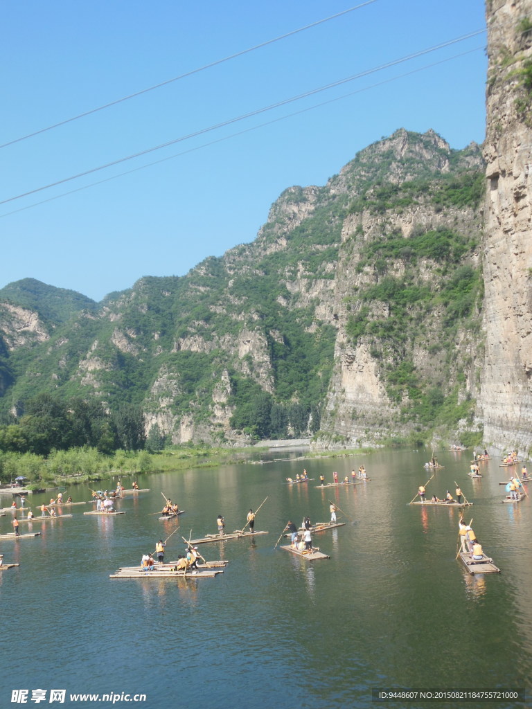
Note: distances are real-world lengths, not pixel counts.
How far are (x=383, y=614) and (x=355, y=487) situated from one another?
1590 inches

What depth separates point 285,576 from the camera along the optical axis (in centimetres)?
3112

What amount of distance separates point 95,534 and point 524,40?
2210 inches

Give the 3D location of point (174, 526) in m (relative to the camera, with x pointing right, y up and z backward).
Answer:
(-6.71, -12.67, -48.84)

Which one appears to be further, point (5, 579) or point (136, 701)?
point (5, 579)

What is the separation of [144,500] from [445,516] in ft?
120

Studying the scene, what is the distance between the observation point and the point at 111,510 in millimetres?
60062

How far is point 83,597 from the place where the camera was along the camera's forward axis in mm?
30781

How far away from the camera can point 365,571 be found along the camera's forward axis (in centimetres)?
3025

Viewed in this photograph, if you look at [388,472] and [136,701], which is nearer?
[136,701]

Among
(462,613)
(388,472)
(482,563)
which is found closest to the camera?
(462,613)

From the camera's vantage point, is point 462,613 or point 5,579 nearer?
point 462,613

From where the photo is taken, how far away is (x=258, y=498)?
60.9 meters

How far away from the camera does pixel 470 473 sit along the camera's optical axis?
60.3m

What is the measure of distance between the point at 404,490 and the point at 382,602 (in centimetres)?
3170

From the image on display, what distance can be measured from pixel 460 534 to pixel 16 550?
29.3 meters

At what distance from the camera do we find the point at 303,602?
26.7 meters

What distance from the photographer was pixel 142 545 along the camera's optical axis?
140ft

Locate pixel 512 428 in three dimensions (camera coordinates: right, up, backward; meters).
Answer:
(25.59, -7.72, -68.75)

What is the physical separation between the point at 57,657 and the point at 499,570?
17.8 meters

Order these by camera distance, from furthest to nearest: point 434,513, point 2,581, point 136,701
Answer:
point 434,513 > point 2,581 > point 136,701

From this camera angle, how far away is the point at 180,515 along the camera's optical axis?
54719 millimetres

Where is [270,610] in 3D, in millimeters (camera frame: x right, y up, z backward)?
(178, -10127, -26250)
